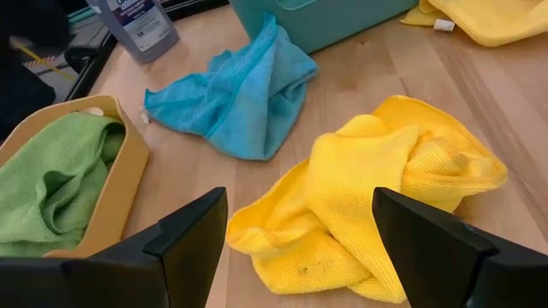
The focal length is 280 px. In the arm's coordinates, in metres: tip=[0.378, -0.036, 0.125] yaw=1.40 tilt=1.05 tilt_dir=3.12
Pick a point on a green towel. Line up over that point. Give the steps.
Green towel: at (54, 174)
Where the gripper would land: (333, 284)
Error right in the image: about -0.240 m
Error up in the image: about 0.096 m
Image right, in the arm's axes = (cos(yaw), sin(yaw)) = (cos(1.40), sin(1.40)) = (0.170, 0.985)
Image up, in the arm's axes = (-sin(yaw), cos(yaw)) = (-0.985, 0.170)
Move = error right * image right + error up * image up = -0.240 * (0.170, 0.985) + 0.096 * (-0.985, 0.170) = (-0.135, -0.220) m
Goal = tip + move = (0.378, -0.036) + (-0.135, -0.220) = (0.243, -0.256) m
Length of the move = sqrt((-0.135)^2 + (-0.220)^2) = 0.258 m
Lined up before moving (within 0.02 m)? 0.258 >= 0.02, so no
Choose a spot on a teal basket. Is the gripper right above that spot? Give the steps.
Teal basket: at (318, 21)
Where the gripper would land: (333, 284)
Error right in the image: about 0.025 m, ignoring height (the point only appears left of the landing spot because of the viewpoint)
Error up in the image: about 0.287 m
Image right, in the arm's axes = (cos(yaw), sin(yaw)) = (cos(1.40), sin(1.40)) = (0.170, 0.985)
Image up, in the arm's axes = (-sin(yaw), cos(yaw)) = (-0.985, 0.170)
Move = error right * image right + error up * image up = 0.025 * (0.170, 0.985) + 0.287 * (-0.985, 0.170) = (-0.278, 0.073) m
Goal = tip + move = (0.378, -0.036) + (-0.278, 0.073) = (0.100, 0.037) m
Length of the move = sqrt((-0.278)^2 + 0.073^2) = 0.287 m
Lined up (within 0.02 m)? 0.287 >= 0.02, so no
